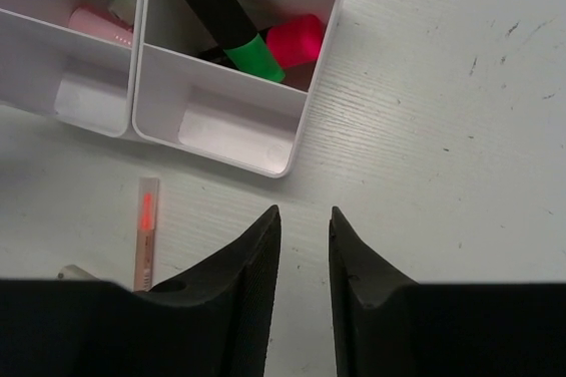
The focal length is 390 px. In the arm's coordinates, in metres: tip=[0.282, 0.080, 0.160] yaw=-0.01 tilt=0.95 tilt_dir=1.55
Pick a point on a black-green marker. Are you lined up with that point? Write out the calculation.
Black-green marker: at (205, 6)
Spot straight below the gripper: (308, 205)
Error right in the picture ~ -0.052 m
Error up in the picture ~ 0.102 m
Picture right, in the arm's axes = (cos(yaw), sin(yaw)) = (cos(-0.01), sin(-0.01)) = (1.000, -0.010)
Picture up, in the arm's axes = (-sin(yaw), cos(yaw)) = (0.010, 1.000)
Move = error right * picture right + error up * picture up = -0.052 * (1.000, -0.010) + 0.102 * (0.010, 1.000) = (-0.051, 0.103) m
Goal = tip + move = (0.282, 0.080) + (-0.051, 0.103) = (0.231, 0.183) m
Distance to move = sqrt((-0.051)**2 + 0.103**2) = 0.115 m
Lined up (within 0.02 m)? 0.115 >= 0.02, so no
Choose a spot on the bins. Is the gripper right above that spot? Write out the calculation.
Bins: at (215, 130)
Spot straight below the gripper: (308, 205)
Error right in the picture ~ -0.070 m
Error up in the picture ~ 0.055 m
Picture right, in the arm's axes = (cos(yaw), sin(yaw)) = (cos(-0.01), sin(-0.01)) = (1.000, -0.010)
Picture up, in the arm's axes = (-sin(yaw), cos(yaw)) = (0.010, 1.000)
Move = error right * picture right + error up * picture up = -0.070 * (1.000, -0.010) + 0.055 * (0.010, 1.000) = (-0.069, 0.056) m
Goal = tip + move = (0.282, 0.080) + (-0.069, 0.056) = (0.213, 0.136) m
Distance to move = sqrt((-0.069)**2 + 0.056**2) = 0.089 m
Lined up (within 0.02 m)? 0.089 >= 0.02, so no
